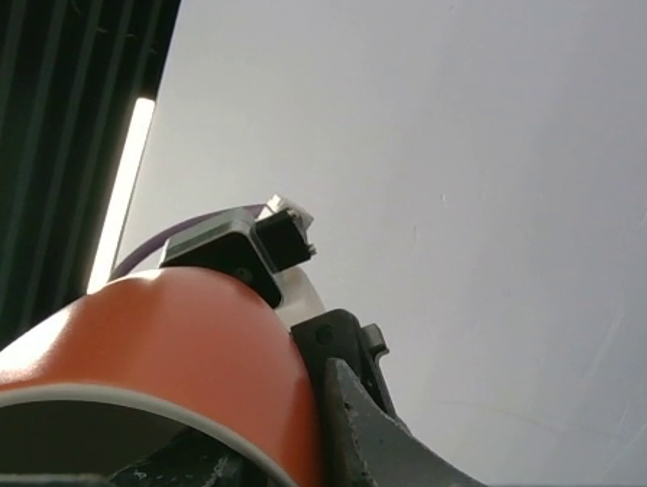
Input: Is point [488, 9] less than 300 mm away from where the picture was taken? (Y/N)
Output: N
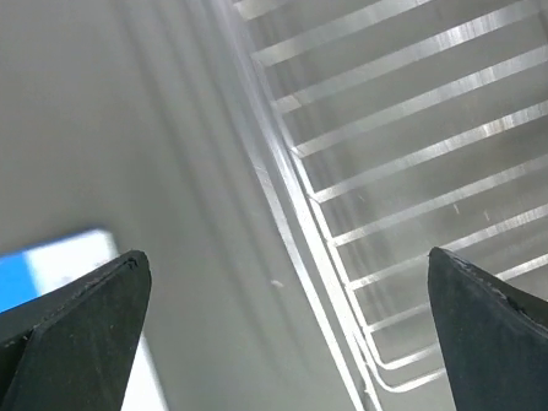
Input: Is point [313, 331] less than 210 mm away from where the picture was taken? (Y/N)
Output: N
